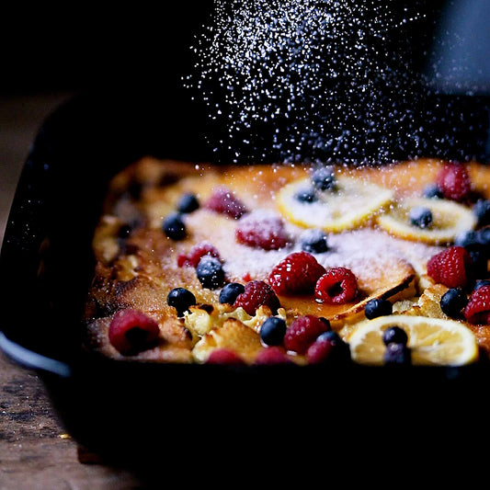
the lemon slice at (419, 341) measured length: 4.9 centimetres
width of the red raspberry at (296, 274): 1.8 centimetres
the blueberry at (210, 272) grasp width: 1.6 centimetres
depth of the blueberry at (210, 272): 44.8 centimetres
